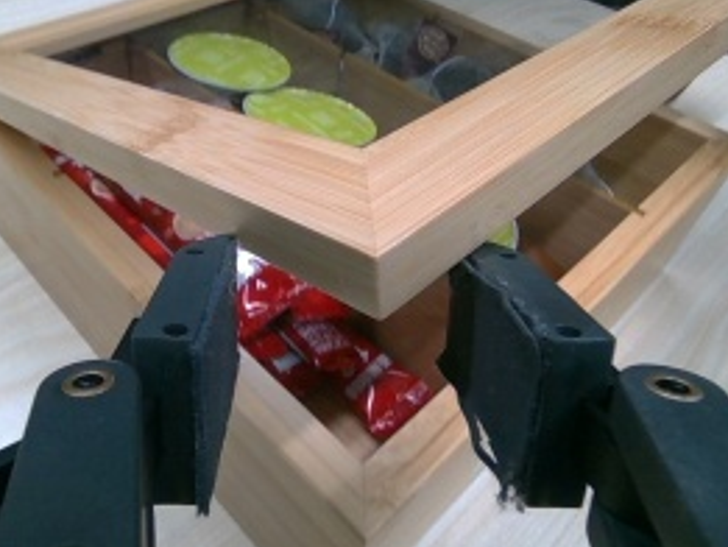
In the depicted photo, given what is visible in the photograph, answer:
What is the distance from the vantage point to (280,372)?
0.643ft

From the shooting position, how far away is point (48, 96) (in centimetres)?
15.9

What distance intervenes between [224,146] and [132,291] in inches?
2.80

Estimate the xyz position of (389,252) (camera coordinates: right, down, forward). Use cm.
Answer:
(0.3, -0.3, 8.0)

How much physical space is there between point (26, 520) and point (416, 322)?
0.536 feet

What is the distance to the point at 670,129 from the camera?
261 mm

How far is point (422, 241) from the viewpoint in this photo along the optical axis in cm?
8.4

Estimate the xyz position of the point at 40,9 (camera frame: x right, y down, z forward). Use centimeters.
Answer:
(-24.6, -20.1, 42.7)

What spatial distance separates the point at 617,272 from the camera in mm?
192

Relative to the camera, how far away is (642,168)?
275 mm

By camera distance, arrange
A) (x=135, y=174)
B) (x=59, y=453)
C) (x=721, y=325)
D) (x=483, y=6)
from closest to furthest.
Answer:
(x=59, y=453)
(x=135, y=174)
(x=483, y=6)
(x=721, y=325)

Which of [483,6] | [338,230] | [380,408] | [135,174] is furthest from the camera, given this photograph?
[483,6]

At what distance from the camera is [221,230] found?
0.10 metres

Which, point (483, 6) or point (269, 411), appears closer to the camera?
point (269, 411)

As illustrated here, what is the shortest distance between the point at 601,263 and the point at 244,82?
15.0 cm

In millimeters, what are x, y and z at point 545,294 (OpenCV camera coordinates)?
(24, 3, 85)

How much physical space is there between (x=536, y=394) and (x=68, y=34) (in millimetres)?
241

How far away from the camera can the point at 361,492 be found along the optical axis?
131mm

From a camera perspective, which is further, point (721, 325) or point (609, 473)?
point (721, 325)

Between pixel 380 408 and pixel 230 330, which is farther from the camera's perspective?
pixel 380 408

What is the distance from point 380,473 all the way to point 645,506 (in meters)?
0.08

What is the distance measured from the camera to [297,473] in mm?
135

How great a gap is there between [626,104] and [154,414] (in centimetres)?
10.8
